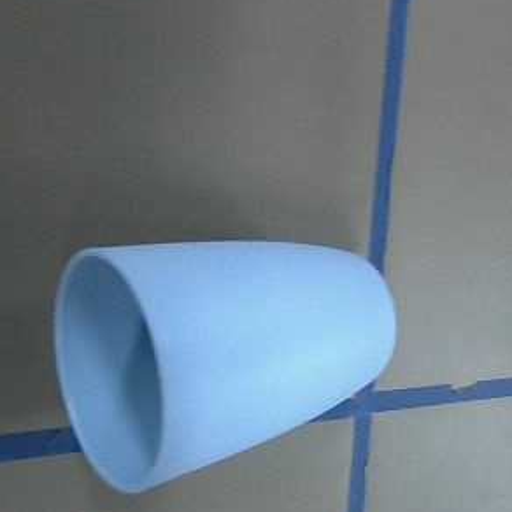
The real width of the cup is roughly 67 mm.
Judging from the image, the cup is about 115 mm long.
